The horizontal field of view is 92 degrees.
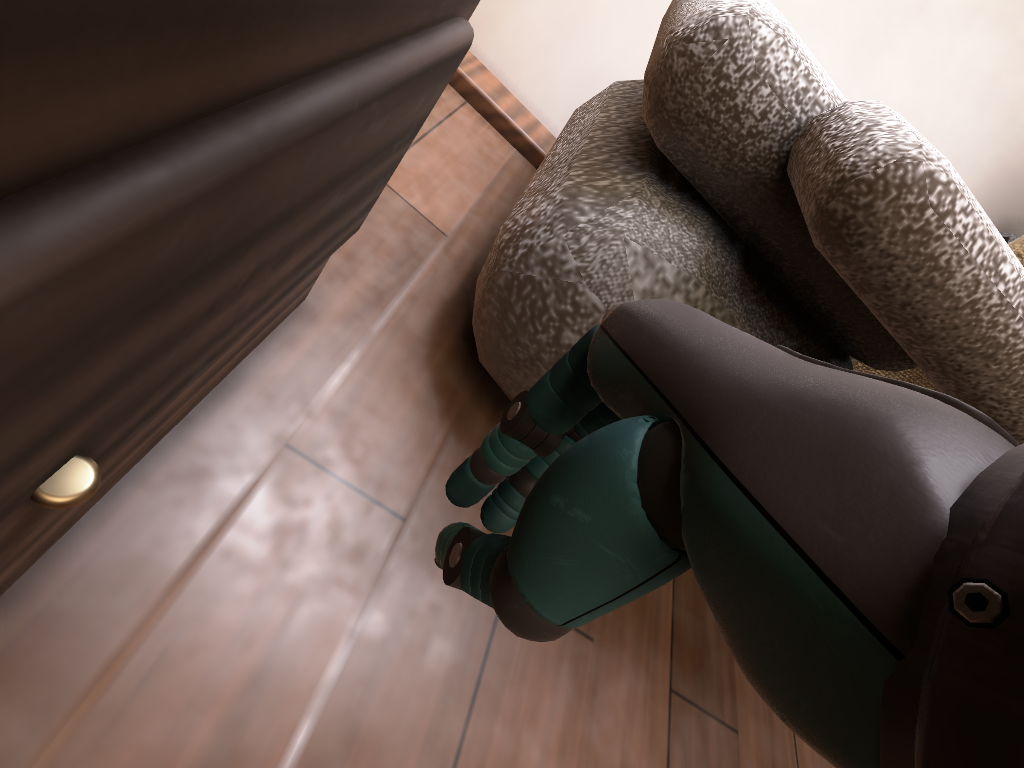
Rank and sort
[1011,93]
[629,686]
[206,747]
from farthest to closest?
[1011,93] → [629,686] → [206,747]

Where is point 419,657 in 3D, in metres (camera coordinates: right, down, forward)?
(-0.086, 0.255, 0.462)

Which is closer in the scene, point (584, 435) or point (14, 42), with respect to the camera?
point (14, 42)

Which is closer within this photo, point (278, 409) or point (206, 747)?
point (206, 747)

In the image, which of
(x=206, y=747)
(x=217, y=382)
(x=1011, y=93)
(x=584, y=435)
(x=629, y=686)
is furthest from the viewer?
(x=1011, y=93)

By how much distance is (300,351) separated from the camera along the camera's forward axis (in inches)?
21.01

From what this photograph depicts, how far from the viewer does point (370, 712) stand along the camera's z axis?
41.6 cm

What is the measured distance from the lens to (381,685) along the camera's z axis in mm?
431

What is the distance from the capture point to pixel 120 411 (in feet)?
0.669

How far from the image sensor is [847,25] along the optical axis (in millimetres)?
945

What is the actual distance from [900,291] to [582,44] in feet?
3.251

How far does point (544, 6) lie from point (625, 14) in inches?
6.76

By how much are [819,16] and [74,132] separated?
1.263m

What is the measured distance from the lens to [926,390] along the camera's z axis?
0.067 meters

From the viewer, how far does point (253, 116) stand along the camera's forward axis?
0.501 feet

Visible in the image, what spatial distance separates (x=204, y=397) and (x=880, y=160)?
1.812 feet

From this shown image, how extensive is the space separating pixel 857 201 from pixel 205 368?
428 mm

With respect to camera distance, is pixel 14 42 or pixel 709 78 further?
pixel 709 78

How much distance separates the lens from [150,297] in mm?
154

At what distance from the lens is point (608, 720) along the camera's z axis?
1.826 ft

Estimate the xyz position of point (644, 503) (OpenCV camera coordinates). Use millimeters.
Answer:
(22, 20, 81)

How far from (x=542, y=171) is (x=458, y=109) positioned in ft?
1.447

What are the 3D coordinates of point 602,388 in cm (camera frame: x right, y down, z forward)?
(2.1, 0.1, 11.4)
